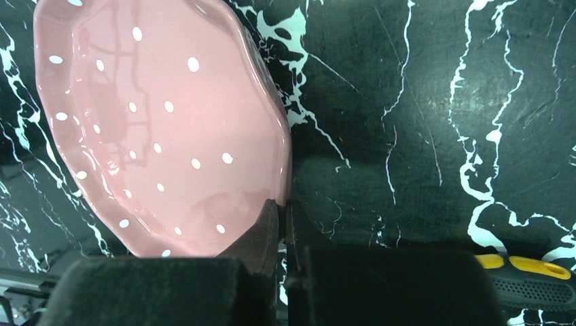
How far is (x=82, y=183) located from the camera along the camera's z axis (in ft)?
0.732

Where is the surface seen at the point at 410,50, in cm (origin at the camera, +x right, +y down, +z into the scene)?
(6.2, -5.8, 14.8)

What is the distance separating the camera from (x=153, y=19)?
6.14 inches

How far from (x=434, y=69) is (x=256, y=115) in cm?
9.4

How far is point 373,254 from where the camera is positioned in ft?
0.114

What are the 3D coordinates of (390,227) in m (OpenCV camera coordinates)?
(0.070, 0.042, 0.202)

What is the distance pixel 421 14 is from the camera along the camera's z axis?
0.458 ft

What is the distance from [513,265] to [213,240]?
0.604ft

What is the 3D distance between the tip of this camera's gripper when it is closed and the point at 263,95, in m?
0.052

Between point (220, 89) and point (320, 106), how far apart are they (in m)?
0.059

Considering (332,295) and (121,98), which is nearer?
(332,295)

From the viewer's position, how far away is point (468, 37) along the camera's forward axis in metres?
0.139

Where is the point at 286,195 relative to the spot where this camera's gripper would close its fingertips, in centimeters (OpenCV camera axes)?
(0.7, -0.3, -0.3)

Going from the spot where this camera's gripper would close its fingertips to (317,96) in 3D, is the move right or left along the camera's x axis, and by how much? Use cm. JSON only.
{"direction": "right", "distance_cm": 2.5}

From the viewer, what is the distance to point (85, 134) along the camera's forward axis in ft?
0.714

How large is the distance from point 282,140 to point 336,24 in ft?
0.220

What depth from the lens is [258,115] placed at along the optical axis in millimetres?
146

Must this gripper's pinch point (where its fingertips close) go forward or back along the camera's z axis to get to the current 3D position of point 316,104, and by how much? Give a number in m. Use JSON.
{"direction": "forward", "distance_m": 0.025}

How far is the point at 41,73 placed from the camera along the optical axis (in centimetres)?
19.2

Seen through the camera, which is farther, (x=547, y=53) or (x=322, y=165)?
(x=322, y=165)

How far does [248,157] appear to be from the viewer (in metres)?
0.158

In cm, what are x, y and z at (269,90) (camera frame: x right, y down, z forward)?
(-0.9, -3.6, 13.9)

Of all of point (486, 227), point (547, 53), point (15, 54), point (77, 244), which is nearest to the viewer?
point (547, 53)

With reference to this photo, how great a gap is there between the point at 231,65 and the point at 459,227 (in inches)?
6.68

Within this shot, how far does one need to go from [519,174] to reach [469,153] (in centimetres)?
3.0

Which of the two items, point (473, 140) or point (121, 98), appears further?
point (121, 98)

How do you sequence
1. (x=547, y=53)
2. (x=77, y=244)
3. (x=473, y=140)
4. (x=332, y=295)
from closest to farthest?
(x=332, y=295) → (x=547, y=53) → (x=473, y=140) → (x=77, y=244)
